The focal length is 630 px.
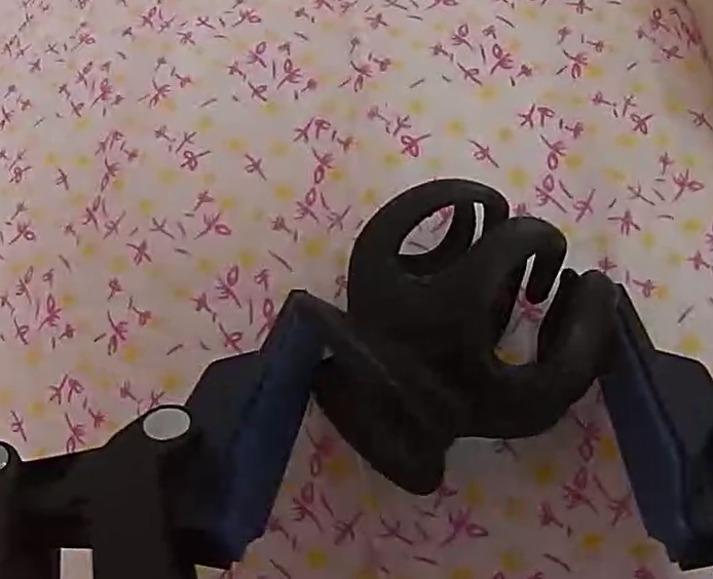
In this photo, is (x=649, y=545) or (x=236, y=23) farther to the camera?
(x=236, y=23)

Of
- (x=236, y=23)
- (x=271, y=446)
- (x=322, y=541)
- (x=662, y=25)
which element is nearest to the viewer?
(x=271, y=446)

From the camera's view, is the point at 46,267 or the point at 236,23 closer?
the point at 46,267

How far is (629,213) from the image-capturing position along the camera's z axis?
0.132 m

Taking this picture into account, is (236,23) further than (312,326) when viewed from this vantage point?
Yes

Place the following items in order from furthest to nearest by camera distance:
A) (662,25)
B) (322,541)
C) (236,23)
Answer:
(236,23) → (662,25) → (322,541)

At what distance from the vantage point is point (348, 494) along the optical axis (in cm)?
12.1

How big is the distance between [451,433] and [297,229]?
2.40 inches

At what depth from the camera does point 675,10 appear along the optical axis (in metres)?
0.150

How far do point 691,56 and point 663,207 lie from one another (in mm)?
49

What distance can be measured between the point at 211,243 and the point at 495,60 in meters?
0.084

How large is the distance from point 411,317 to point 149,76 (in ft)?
0.358

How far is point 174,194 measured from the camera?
0.494 ft

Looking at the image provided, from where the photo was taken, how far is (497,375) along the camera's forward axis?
10.2 cm

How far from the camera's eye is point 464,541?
0.115 m

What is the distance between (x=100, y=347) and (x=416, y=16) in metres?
0.118

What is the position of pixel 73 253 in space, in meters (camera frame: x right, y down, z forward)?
(-0.071, -0.006, 0.149)

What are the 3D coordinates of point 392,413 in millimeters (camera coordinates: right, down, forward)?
(6, 21, 106)

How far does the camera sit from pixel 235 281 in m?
0.140

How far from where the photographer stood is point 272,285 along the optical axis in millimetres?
139

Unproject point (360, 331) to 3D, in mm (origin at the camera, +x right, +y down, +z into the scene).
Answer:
(1, 7, 106)

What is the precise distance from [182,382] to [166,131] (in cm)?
6.6

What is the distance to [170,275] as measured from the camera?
14.3 centimetres
